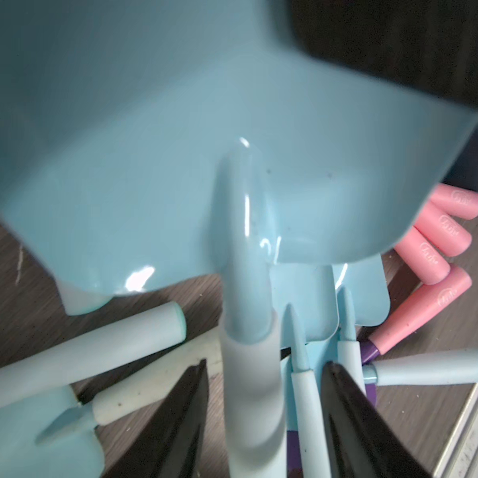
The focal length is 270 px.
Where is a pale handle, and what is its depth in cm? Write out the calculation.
Pixel: (147, 332)
Edges: (68, 341), (82, 378)
Size in the image = √((82 − 68)² + (378 − 341)²) = 40 px
Actual size ≈ 2.1 cm
Distance from the camera = focal length × actual size / size in the image = 270 × 2.1 / 40 = 14.2 cm
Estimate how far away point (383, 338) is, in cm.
22.7
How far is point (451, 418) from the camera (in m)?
0.272
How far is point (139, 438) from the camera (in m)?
0.066
